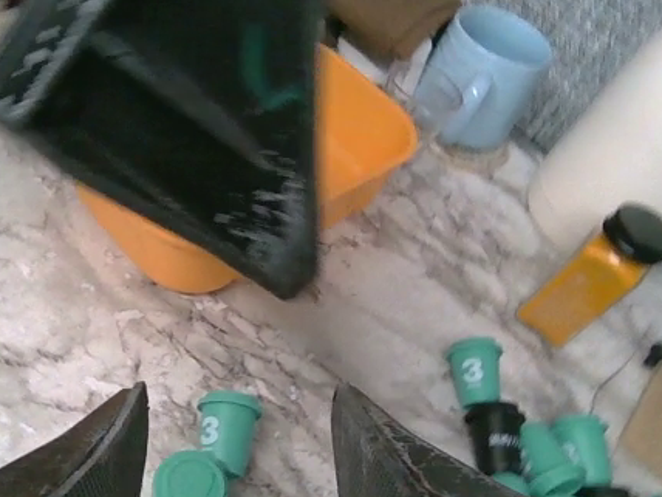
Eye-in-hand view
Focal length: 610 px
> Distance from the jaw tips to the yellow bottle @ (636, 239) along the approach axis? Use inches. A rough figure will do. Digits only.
8
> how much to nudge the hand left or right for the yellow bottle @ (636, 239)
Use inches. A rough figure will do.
right 10
